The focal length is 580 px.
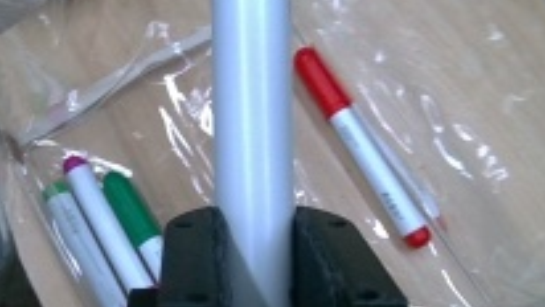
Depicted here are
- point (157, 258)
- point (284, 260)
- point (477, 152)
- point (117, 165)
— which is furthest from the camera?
point (477, 152)

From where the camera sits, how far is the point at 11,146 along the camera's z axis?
1.082 ft

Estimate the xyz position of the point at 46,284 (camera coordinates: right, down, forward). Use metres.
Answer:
(-0.126, 0.073, 0.303)

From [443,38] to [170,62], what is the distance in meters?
0.174

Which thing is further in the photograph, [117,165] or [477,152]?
[477,152]

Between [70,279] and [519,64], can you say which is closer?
[70,279]

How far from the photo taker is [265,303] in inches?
3.99

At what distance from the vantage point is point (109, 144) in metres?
0.338

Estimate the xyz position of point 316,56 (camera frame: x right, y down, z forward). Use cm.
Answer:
(2.5, -5.7, 36.1)

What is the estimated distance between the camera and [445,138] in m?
0.364

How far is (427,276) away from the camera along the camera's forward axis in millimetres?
331

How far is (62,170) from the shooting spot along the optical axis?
32.8 cm

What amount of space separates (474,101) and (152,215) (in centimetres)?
21.0

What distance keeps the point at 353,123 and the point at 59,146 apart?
0.569 feet

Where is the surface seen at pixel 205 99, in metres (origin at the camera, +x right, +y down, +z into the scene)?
(-0.042, -0.033, 0.355)

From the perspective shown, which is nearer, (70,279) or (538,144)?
(70,279)

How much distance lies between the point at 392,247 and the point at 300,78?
4.54 inches

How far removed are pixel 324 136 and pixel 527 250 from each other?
134 mm

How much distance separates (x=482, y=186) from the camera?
35.6 centimetres

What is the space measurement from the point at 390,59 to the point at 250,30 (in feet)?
0.864

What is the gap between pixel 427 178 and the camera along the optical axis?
0.353 m

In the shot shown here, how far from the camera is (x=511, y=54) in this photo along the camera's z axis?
0.391 m

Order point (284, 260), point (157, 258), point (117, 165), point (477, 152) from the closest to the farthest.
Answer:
point (284, 260) < point (157, 258) < point (117, 165) < point (477, 152)
